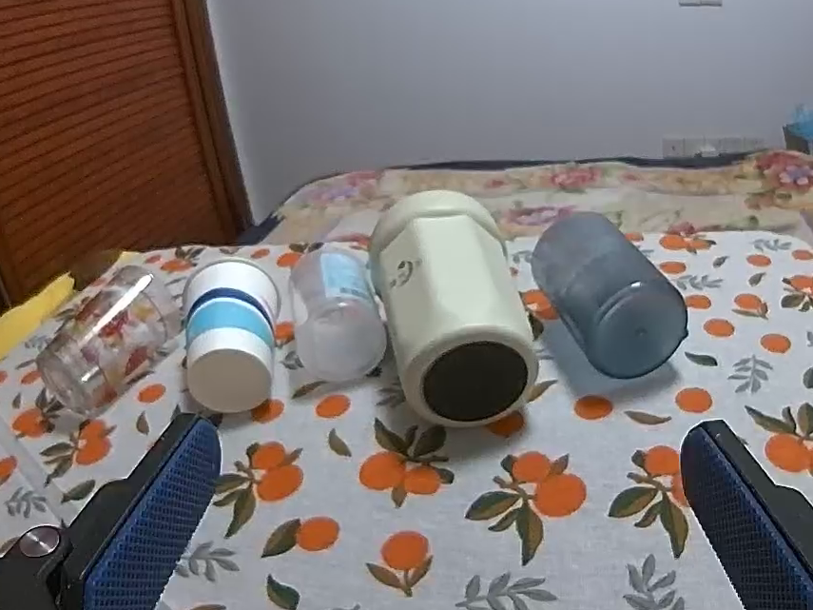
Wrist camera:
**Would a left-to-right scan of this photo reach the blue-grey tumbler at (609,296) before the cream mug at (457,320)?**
No

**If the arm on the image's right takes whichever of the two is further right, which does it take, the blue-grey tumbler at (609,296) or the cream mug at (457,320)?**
The blue-grey tumbler

